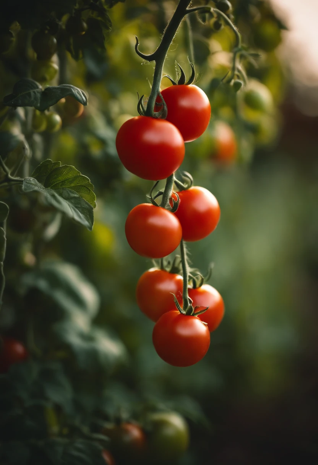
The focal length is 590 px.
Would you say the cluster of tomatoes is behind the spot at (25, 225), depth-wise, from the camera's view?
A: No B: Yes
Answer: A
Quick check: how far is the cluster of tomatoes at (172, 226) from the red tomato at (150, 147)?
A: 23 mm B: 50 mm
Answer: B
Work out how far the tomato leaf at (41, 96) is from the camera's viewpoint.
A: 141 mm B: 230 mm C: 376 mm
Answer: C
please estimate depth for the green stem at (185, 280)
A: 184 mm B: 369 mm C: 261 mm D: 524 mm
Answer: B
how far apart the tomato leaf at (41, 96) and the green stem at (185, 280)
A: 505 mm B: 148 mm C: 273 mm
Answer: B
Looking at this photo, what's the depth of the red tomato at (150, 147)?
A: 342 mm B: 178 mm
Answer: A
